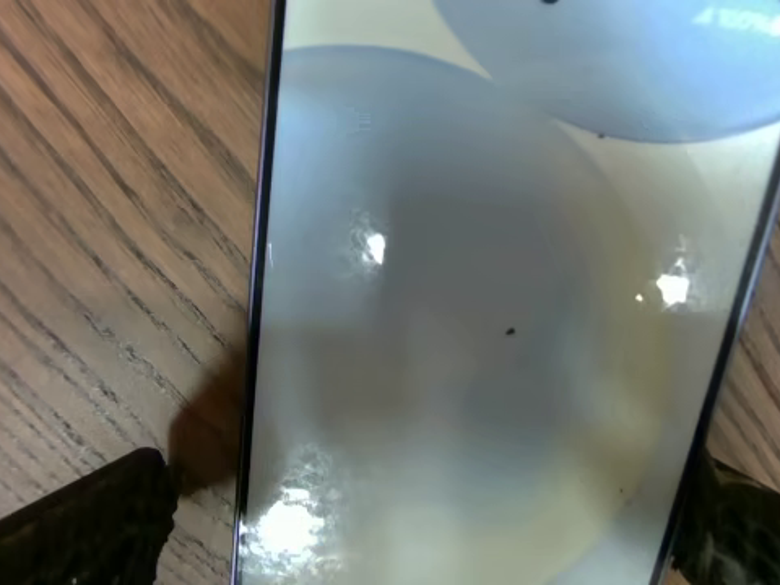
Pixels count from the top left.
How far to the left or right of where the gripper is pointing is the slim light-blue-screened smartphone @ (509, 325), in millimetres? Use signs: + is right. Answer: 14
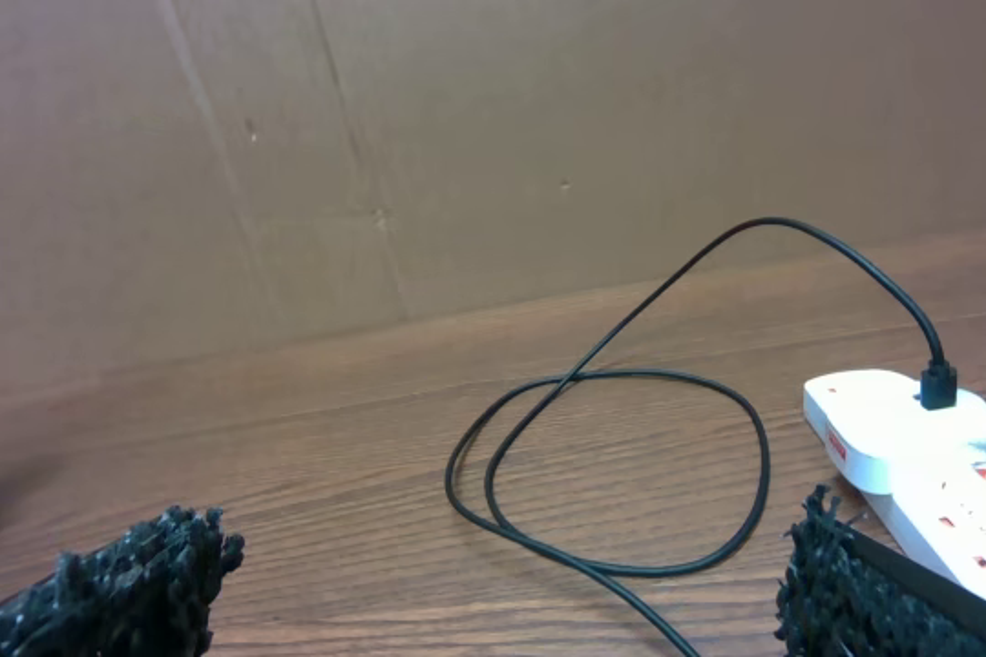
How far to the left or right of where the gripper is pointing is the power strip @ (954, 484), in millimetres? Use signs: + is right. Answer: 208
